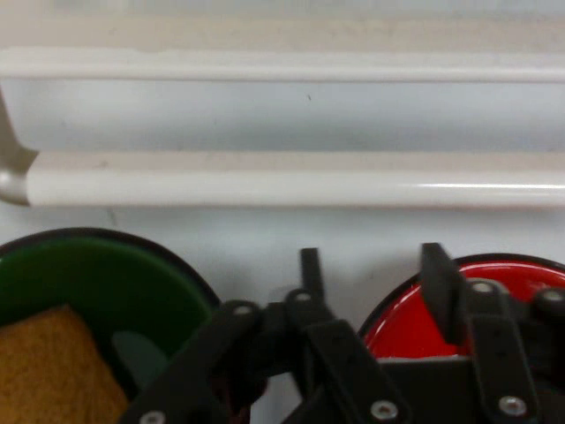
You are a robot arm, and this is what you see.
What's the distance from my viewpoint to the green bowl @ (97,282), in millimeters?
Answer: About 249 millimeters.
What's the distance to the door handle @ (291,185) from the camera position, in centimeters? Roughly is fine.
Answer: Somewhere near 18 centimeters.
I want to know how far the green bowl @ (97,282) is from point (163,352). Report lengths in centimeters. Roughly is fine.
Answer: It comes to 5 centimeters.
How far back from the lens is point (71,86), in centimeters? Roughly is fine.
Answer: About 30 centimeters.
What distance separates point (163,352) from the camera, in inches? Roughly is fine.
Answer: About 11 inches.
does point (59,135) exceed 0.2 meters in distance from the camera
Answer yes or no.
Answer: Yes.
